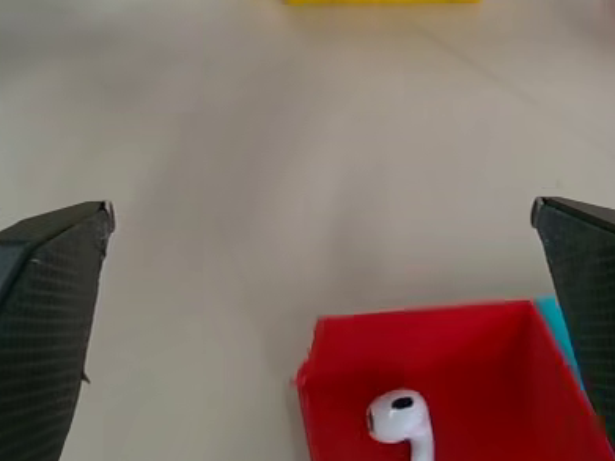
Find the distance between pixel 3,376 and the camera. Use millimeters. roughly 64 millimeters
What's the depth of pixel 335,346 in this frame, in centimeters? roughly 20.6 centimeters
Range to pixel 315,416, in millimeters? roughly 213 millimeters
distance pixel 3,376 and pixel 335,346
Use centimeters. roughly 14.9 centimeters
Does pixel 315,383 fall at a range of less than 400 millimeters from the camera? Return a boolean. true
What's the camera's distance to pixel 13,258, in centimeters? roughly 7.0 centimeters
